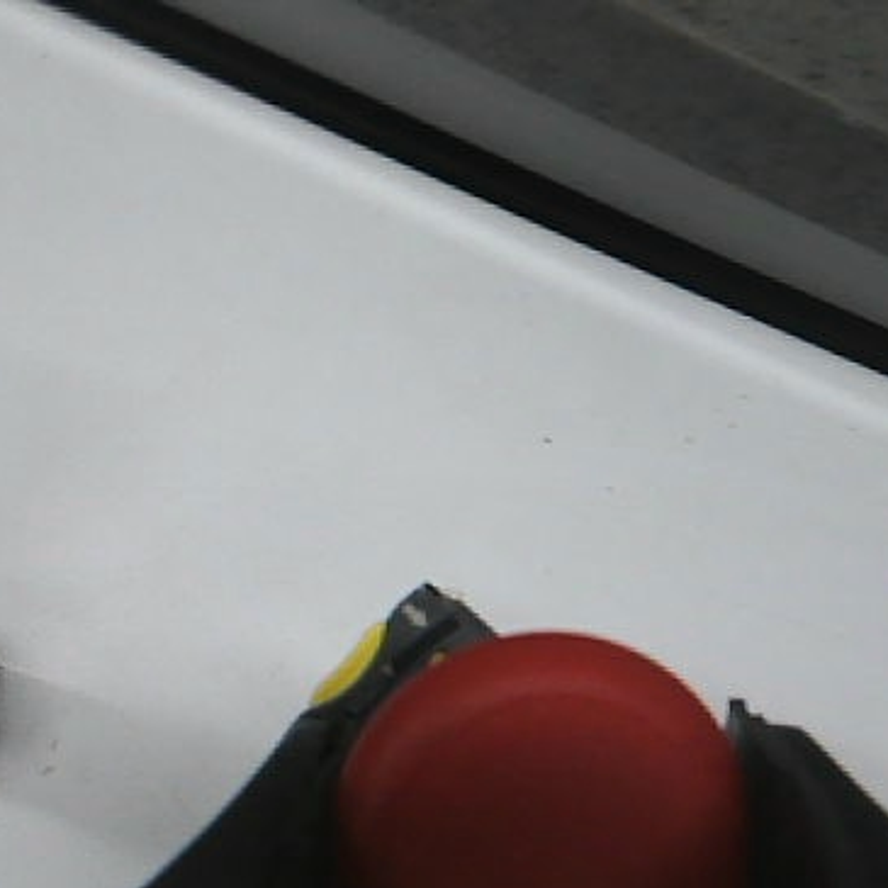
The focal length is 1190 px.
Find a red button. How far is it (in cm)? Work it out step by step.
Pixel: (541, 796)
Edge pixels: (341, 862), (743, 862)
Apparent span = 743 − 341 = 402 px
Physical span ≈ 3.6 cm
Depth = focal length × physical span ÷ apparent span = 1190 × 3.6 ÷ 402 = 10.7 cm
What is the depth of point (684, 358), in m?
0.36
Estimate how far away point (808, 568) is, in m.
0.35
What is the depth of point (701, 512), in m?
0.35
